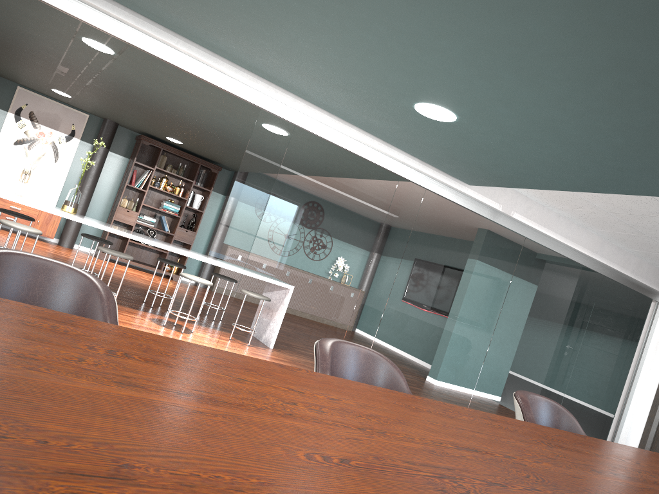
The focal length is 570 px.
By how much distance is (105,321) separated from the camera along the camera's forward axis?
1.53 meters

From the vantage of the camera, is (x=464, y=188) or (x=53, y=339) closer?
(x=53, y=339)

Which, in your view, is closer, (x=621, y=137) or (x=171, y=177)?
(x=621, y=137)

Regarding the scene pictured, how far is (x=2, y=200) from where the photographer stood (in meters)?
7.98

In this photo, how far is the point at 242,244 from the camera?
3959 millimetres

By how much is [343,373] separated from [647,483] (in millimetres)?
1009

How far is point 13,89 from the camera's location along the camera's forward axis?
8.17 meters

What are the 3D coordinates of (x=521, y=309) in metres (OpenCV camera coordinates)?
(1.81, 0.59, 5.39)

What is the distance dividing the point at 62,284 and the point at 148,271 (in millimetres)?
7903

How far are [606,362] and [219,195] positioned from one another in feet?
21.3

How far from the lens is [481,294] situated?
5110 millimetres

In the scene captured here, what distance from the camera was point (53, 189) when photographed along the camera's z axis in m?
8.56

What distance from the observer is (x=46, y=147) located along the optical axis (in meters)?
8.44

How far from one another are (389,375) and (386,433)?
36.5 inches

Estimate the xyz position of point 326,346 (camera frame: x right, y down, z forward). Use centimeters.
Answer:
(-1, 35, 200)

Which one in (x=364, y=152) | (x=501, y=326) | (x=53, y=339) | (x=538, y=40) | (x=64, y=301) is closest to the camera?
(x=53, y=339)

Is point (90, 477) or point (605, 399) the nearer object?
point (90, 477)

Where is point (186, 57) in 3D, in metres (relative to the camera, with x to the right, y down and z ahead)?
(-0.90, -1.19, 3.58)

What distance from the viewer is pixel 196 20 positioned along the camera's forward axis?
10.1 ft

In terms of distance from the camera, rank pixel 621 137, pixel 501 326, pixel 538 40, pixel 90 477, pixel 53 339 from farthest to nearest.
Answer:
pixel 501 326
pixel 621 137
pixel 538 40
pixel 53 339
pixel 90 477

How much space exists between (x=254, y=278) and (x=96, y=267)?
173 inches

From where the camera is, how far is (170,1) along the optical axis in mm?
2953

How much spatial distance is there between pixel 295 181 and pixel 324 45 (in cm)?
137
